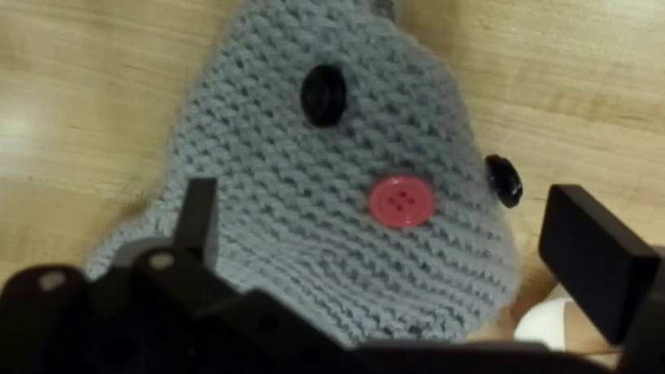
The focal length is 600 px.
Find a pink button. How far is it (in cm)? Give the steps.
Position in the image: (402, 200)
Edges: (368, 202), (434, 202)
Apparent span = 434 - 368 = 66 px
True span ≈ 1.9 cm
Distance from the camera = focal length × true span / apparent span = 600 × 1.9 / 66 = 17.3 cm
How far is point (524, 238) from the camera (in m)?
0.244
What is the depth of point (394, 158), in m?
0.175
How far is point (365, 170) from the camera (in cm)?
17.9
